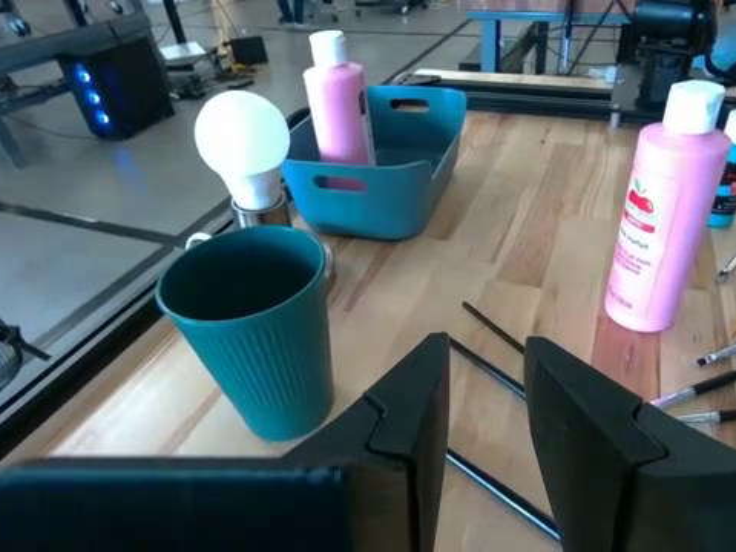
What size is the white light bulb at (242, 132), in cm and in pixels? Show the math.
Real span ≈ 7.5 cm
Edges: (242, 91), (242, 207)
Apparent span = 207 - 91 = 116 px
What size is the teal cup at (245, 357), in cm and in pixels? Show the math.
Real span ≈ 11.2 cm
Edges: (238, 230), (250, 427)
Apparent span = √((250 - 238)² + (427 - 230)²) = 197 px
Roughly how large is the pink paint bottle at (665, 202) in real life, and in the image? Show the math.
Real span ≈ 16.3 cm
Edges: (628, 328), (702, 82)
Apparent span = √((702 - 628)² + (328 - 82)²) = 257 px
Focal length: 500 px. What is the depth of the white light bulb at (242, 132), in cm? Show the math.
Depth = focal length · real span / apparent span = 500 · 7.5 / 116 = 32.3 cm
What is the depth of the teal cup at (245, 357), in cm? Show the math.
Depth = focal length · real span / apparent span = 500 · 11.2 / 197 = 28.4 cm
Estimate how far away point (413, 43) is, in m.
4.420
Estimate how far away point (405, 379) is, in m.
0.082
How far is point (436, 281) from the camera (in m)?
0.404
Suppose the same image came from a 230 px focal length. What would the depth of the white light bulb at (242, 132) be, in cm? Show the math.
Depth = focal length · real span / apparent span = 230 · 7.5 / 116 = 14.9 cm
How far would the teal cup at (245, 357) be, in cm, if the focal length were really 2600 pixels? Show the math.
Depth = focal length · real span / apparent span = 2600 · 11.2 / 197 = 147.8 cm
